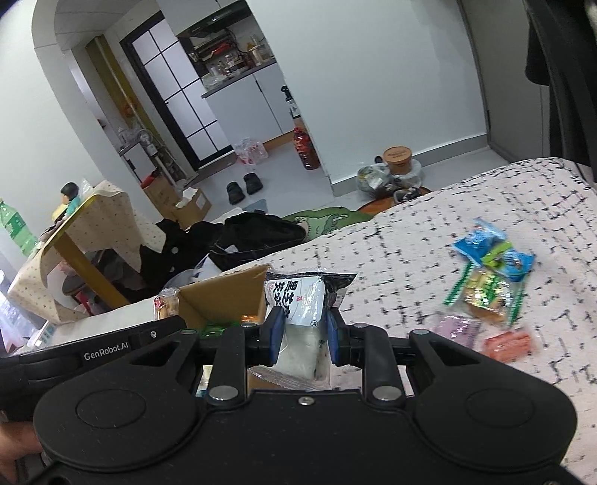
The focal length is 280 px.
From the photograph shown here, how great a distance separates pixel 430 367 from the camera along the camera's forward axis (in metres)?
0.066

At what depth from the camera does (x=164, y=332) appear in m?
0.163

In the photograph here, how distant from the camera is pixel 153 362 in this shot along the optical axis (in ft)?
0.241

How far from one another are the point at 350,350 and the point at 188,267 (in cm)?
141.0

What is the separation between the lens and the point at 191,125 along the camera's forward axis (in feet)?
8.921

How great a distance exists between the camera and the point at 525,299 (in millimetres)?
228

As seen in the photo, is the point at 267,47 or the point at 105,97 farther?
the point at 105,97

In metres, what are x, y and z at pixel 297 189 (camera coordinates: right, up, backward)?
(-0.056, 0.341, -1.662)

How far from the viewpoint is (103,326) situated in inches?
21.93

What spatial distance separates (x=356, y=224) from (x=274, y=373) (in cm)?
33.7

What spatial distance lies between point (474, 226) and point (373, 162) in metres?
1.102

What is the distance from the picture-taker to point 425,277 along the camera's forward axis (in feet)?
1.043

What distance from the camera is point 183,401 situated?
5.0cm

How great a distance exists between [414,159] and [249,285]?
1.179 m

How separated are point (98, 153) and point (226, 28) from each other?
1.861 metres

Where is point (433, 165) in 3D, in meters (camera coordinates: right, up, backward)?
(0.660, 0.417, -1.298)

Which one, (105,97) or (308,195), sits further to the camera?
(105,97)

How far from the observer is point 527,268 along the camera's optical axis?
23.0 cm

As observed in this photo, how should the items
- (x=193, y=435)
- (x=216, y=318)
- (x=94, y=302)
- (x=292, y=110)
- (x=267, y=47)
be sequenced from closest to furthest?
(x=193, y=435), (x=216, y=318), (x=94, y=302), (x=292, y=110), (x=267, y=47)

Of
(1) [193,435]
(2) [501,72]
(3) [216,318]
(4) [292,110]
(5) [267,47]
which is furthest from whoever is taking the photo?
(5) [267,47]

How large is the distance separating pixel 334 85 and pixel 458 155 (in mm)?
740

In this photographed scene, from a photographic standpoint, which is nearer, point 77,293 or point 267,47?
point 77,293

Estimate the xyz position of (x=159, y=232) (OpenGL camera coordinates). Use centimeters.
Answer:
(-59.8, 5.4, -102.4)
